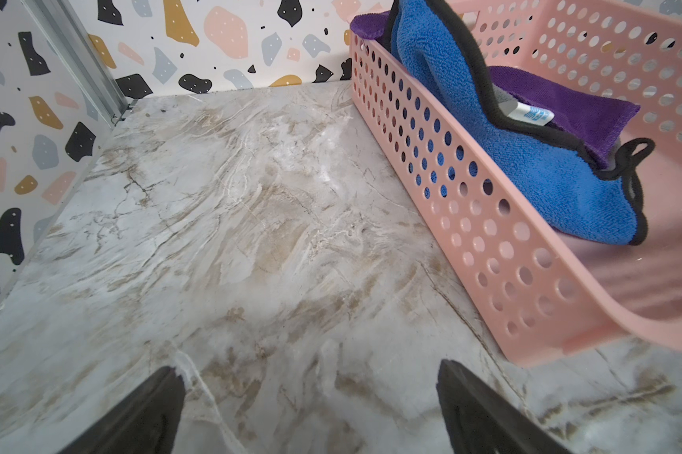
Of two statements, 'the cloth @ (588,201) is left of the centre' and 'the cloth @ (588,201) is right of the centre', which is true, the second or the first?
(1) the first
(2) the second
2

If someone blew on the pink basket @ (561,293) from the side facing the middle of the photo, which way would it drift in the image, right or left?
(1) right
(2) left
1

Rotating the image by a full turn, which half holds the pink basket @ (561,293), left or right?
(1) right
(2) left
1

